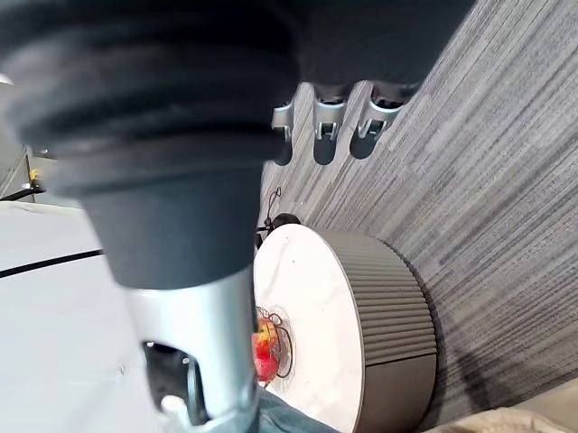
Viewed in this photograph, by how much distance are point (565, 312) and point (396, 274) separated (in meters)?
0.298

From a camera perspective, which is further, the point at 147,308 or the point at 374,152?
the point at 374,152

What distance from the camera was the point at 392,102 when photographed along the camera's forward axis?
0.127 metres

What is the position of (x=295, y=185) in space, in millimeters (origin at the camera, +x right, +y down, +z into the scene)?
(74, -212, 1408)

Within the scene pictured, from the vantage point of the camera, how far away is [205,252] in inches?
2.42

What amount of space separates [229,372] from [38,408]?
97.8cm

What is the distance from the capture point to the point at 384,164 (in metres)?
0.895

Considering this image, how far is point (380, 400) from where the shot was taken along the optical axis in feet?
1.775

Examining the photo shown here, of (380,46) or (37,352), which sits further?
(37,352)

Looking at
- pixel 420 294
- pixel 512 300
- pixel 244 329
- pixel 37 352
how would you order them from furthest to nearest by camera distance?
1. pixel 37 352
2. pixel 420 294
3. pixel 512 300
4. pixel 244 329

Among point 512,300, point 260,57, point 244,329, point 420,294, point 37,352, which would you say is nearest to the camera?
point 260,57

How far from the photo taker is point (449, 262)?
0.673 metres

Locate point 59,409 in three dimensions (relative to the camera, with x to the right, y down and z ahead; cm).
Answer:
(-60.2, 49.7, 72.0)

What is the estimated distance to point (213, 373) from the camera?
0.318 ft

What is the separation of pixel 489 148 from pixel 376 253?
348 millimetres

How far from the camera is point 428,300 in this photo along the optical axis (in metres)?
0.713

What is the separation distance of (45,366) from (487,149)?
1.323 m

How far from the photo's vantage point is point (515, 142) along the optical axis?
57.3 cm

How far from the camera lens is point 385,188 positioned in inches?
34.62

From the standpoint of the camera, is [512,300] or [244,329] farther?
[512,300]

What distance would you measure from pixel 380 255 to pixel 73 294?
1.082 metres

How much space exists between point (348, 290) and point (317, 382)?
9.37 inches

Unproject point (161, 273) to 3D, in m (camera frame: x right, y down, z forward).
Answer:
(-0.029, 0.012, 0.066)
